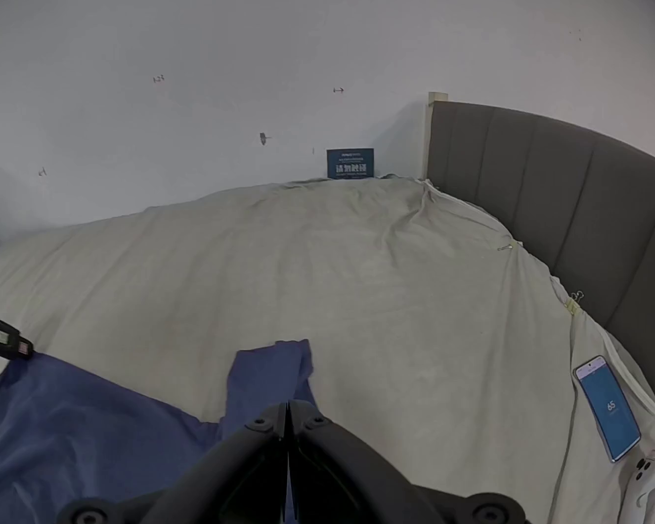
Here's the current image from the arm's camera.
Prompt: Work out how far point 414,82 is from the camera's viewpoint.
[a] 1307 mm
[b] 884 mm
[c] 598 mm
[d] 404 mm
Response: b

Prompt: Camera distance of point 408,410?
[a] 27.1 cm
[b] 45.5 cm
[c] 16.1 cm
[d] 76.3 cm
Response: a

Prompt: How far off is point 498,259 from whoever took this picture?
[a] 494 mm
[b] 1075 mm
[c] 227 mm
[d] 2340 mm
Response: a

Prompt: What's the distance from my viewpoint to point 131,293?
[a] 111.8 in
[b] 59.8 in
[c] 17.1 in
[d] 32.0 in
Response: c

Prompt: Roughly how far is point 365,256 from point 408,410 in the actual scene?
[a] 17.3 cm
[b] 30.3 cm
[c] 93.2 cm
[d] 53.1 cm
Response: b

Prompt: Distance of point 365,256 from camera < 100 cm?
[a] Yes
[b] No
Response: a

